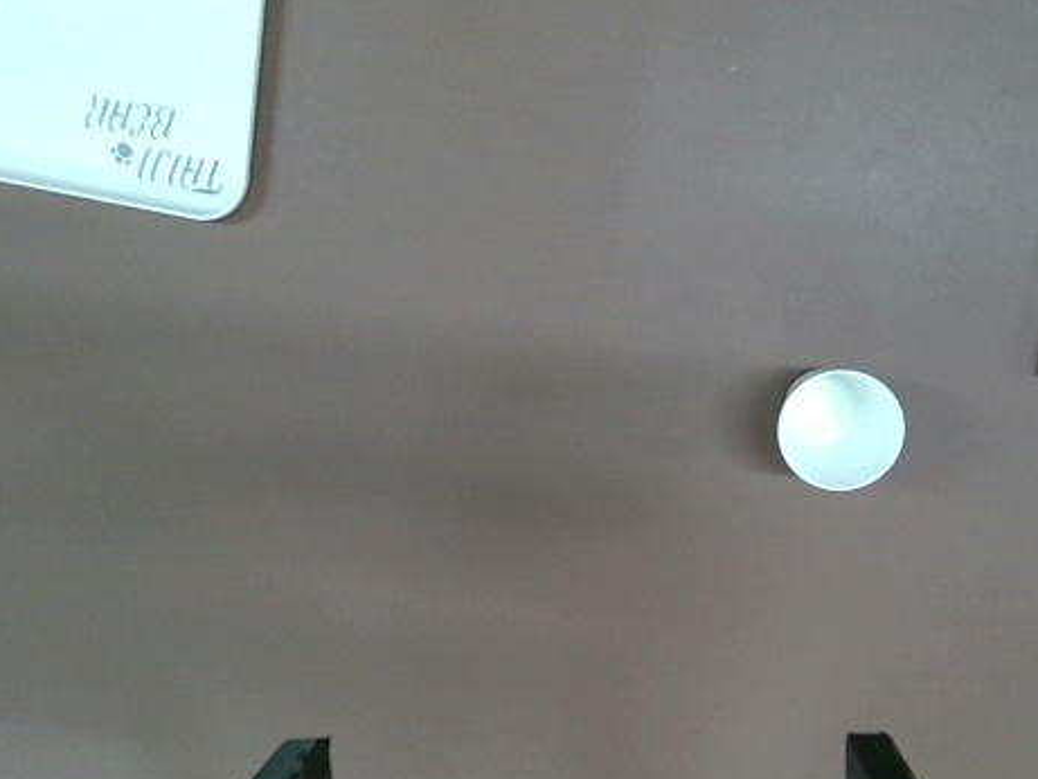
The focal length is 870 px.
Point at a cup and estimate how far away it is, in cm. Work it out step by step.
Pixel: (838, 422)
Edge pixels: (777, 430), (904, 430)
Apparent size = 904 - 777 = 127 px
Real size ≈ 7.6 cm
Distance from the camera = focal length * real size / apparent size = 870 * 7.6 / 127 = 52.1 cm
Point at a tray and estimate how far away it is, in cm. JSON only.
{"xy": [88, 12], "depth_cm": 59.5}
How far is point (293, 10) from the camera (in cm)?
58.7
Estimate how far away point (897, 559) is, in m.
0.632
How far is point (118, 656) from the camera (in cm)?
69.6
